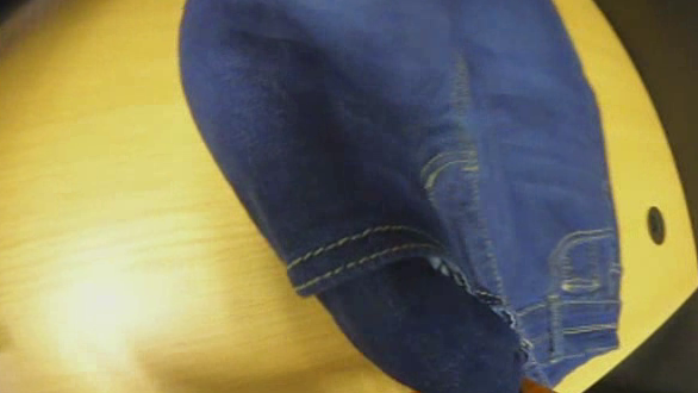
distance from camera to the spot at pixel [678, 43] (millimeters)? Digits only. 302
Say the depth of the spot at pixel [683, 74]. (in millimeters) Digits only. 309
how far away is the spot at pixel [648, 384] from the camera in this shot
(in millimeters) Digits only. 371
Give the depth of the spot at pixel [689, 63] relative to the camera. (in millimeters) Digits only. 295
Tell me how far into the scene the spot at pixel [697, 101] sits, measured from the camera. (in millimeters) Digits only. 298
